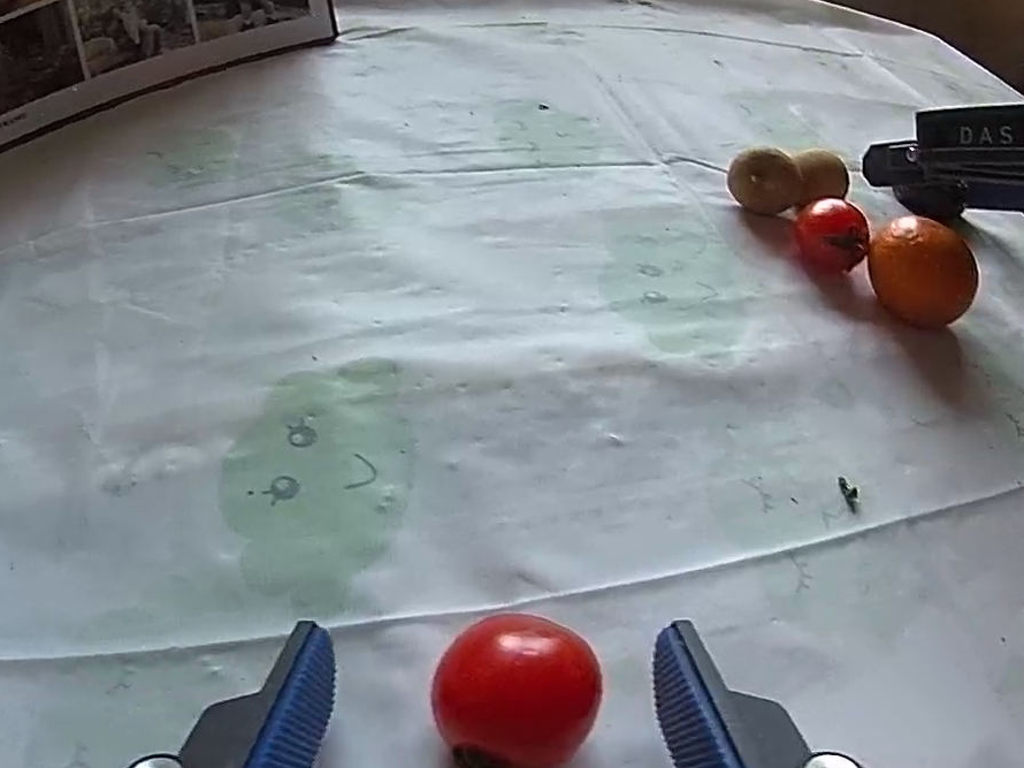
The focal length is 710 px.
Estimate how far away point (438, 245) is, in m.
0.218
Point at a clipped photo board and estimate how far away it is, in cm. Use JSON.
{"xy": [83, 6], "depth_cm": 27.5}
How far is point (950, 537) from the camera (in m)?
0.153
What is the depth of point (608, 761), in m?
0.120
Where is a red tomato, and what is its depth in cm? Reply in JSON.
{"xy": [517, 693], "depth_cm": 10.5}
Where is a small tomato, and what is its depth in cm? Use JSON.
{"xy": [833, 236], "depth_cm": 20.8}
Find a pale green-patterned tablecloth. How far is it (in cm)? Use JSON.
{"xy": [497, 282], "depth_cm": 20.7}
